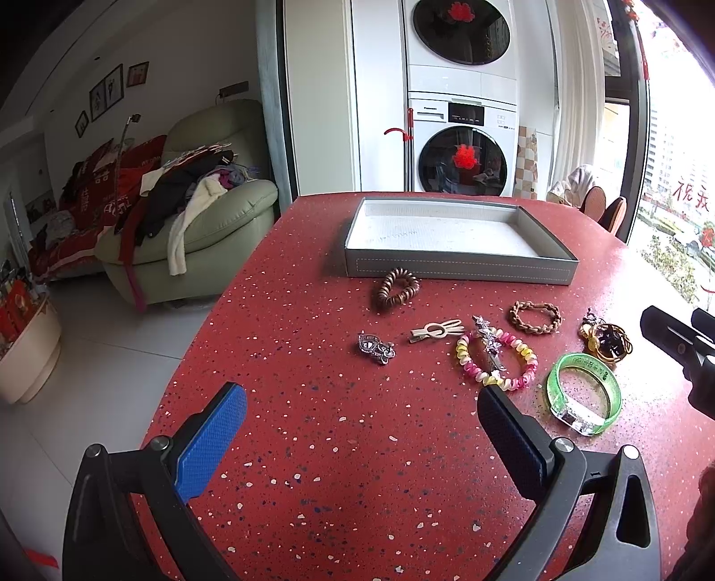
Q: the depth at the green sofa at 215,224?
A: 89.3 cm
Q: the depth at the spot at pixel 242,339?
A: 24.5 cm
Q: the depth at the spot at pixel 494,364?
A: 19.0 cm
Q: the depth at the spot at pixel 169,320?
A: 114.7 cm
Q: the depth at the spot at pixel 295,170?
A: 110.9 cm
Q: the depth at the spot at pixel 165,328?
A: 109.9 cm
